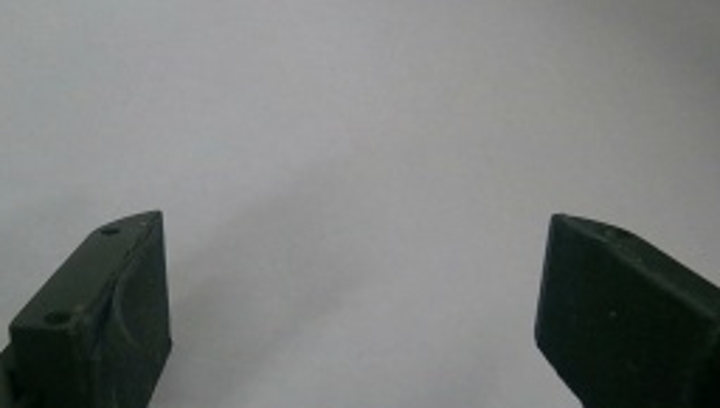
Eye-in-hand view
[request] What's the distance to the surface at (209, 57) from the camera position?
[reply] 16.0 cm
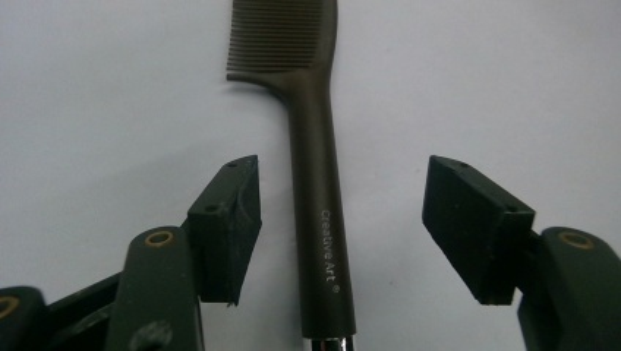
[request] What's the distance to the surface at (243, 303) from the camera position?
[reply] 12.2 cm
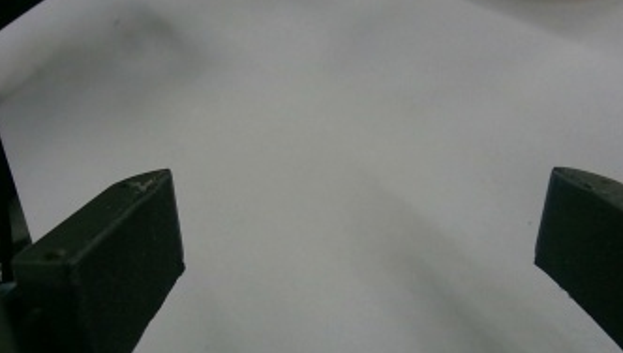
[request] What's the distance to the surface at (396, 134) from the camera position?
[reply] 20.4 cm
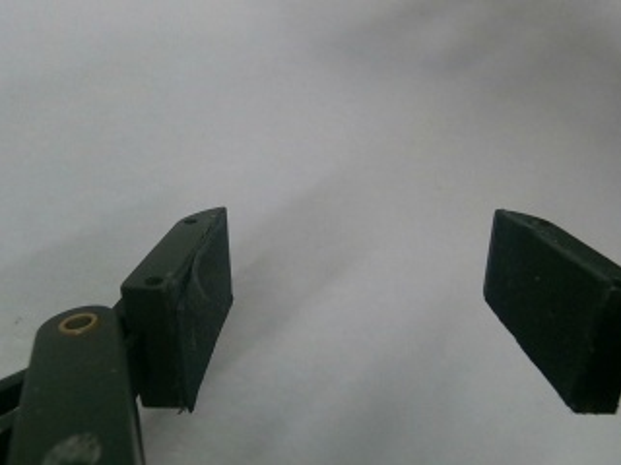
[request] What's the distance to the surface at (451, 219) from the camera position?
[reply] 17.5 cm
